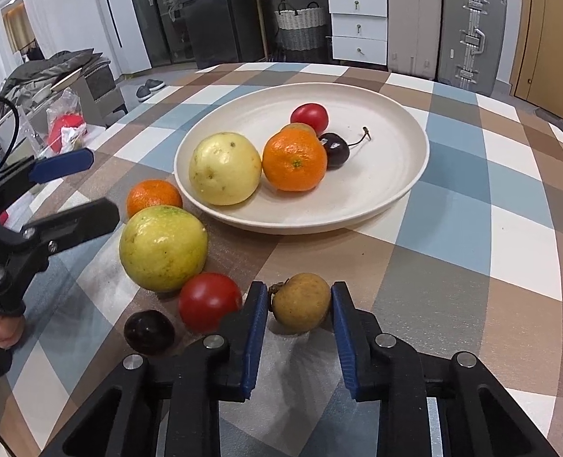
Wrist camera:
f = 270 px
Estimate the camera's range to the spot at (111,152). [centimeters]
about 28.9 centimeters

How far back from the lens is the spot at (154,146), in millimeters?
about 272 millimeters

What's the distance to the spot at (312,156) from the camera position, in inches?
about 6.3 inches

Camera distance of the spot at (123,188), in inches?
about 9.1 inches

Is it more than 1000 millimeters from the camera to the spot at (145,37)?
yes

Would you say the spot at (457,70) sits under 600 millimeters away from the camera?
no

